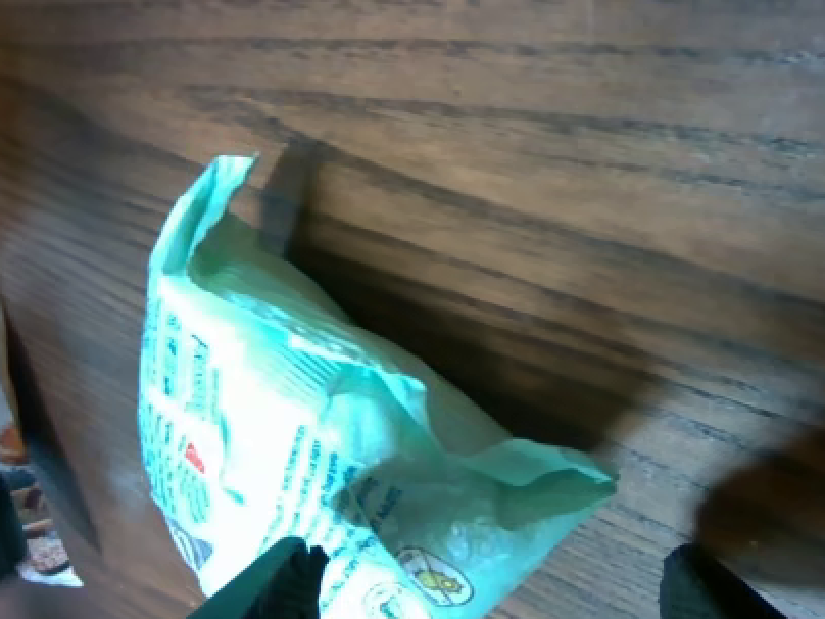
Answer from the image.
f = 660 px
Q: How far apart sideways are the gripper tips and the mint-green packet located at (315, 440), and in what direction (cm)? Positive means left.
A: +2.6
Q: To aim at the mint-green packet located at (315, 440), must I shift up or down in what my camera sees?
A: up
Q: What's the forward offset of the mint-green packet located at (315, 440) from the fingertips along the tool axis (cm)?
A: 0.6
